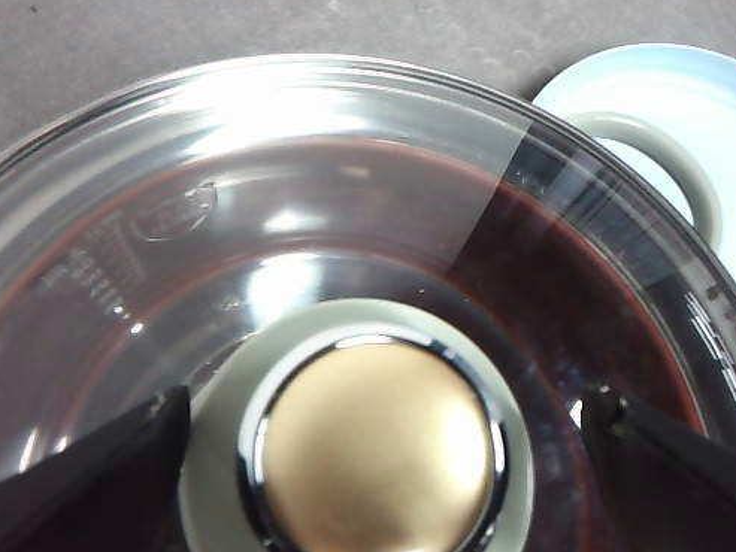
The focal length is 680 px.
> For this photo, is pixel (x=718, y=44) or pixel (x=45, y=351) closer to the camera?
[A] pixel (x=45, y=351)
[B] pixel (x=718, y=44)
[A] pixel (x=45, y=351)
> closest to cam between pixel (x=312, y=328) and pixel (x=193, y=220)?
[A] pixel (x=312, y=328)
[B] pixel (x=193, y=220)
[A] pixel (x=312, y=328)
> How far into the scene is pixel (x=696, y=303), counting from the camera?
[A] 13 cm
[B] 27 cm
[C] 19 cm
[C] 19 cm
